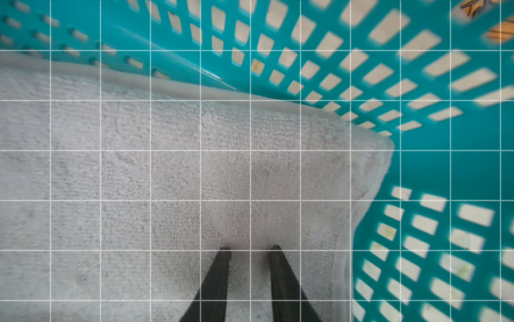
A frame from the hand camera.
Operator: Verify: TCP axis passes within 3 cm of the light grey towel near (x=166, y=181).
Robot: no
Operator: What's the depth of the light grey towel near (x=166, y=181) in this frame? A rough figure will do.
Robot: Along the camera's viewing axis, the light grey towel near (x=166, y=181) is 9 cm out.
